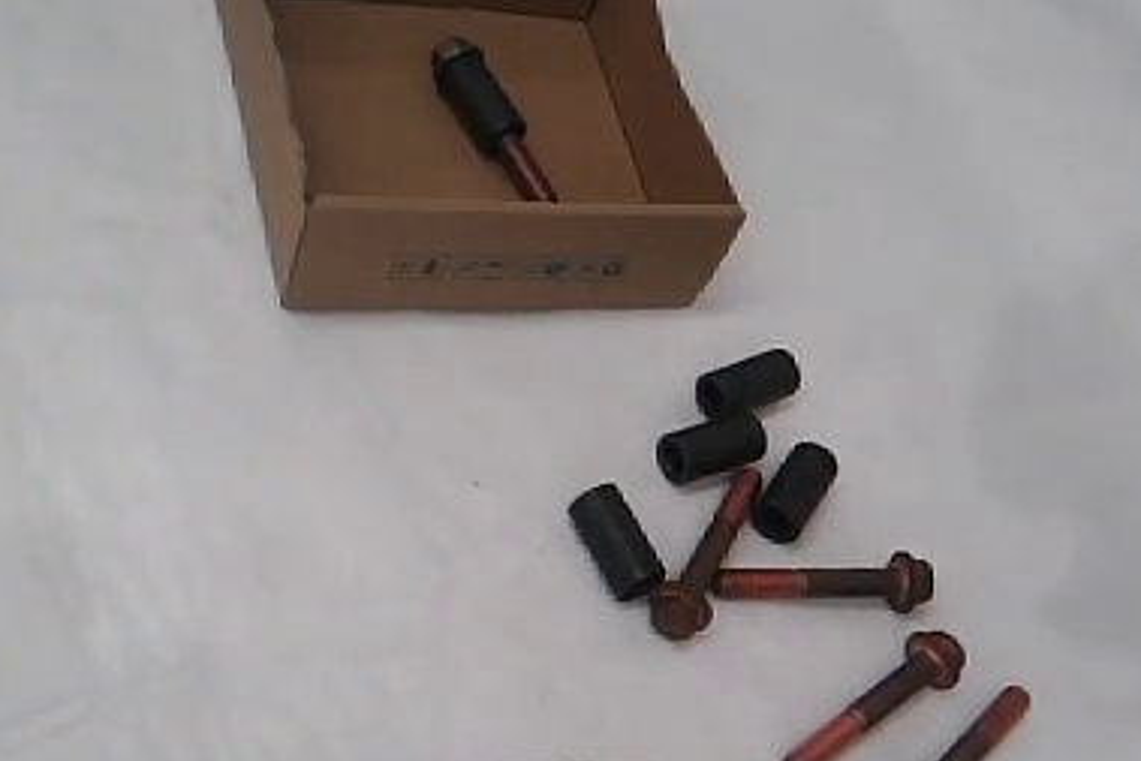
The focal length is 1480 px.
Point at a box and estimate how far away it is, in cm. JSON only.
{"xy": [492, 254], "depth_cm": 46.4}
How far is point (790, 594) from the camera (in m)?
0.458
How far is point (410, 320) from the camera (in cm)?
48.1
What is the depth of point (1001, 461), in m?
0.529
